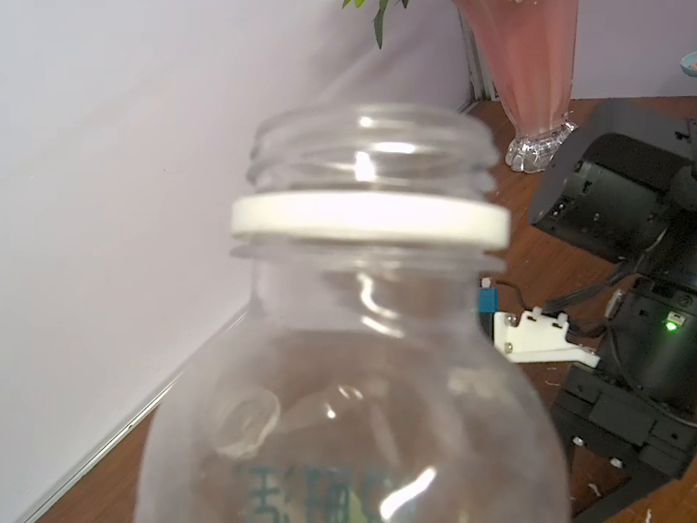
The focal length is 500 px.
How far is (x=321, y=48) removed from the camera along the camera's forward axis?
66.5 centimetres

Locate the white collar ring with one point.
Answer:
[369, 220]

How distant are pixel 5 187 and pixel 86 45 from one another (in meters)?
0.152

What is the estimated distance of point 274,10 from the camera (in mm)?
610

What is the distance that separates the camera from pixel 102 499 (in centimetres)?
49.8

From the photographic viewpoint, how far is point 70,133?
1.614ft

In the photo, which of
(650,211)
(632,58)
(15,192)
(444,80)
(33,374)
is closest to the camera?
(650,211)

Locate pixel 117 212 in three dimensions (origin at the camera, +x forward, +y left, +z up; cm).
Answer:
(54.0, 26.0, 4.8)

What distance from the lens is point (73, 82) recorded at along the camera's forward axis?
48.5 cm

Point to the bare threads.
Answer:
(369, 150)

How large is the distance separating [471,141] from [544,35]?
549 mm

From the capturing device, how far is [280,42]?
62.5cm

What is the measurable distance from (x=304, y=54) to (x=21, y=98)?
0.332 metres

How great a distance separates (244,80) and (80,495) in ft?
1.593

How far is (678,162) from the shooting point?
0.261m

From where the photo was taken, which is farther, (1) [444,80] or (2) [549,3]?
(1) [444,80]

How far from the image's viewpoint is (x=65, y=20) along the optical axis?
470 millimetres

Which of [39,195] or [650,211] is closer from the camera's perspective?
[650,211]

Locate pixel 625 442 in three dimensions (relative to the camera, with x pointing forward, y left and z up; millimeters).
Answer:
(271, -142, -89)
